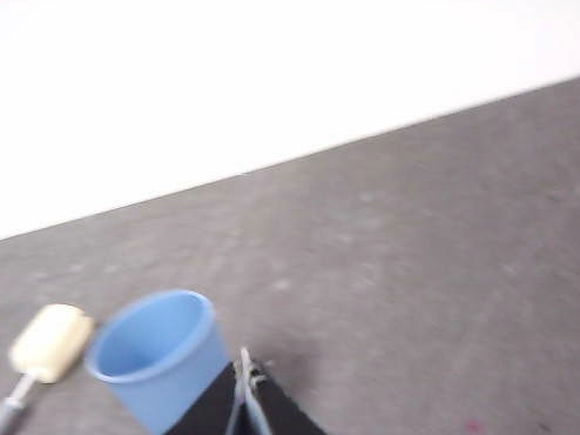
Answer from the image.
hand-cam up/down offset from the tool axis to the handle at pixel [4, 419]:
down 8.6 in
jaw tips to the cup at pixel [147, 354] forward along the approach axis:
8.1 in
the handle at pixel [4, 419] depth along approach from the gripper tips:
10.9 in
the handle at pixel [4, 419] left or right of hand:
left
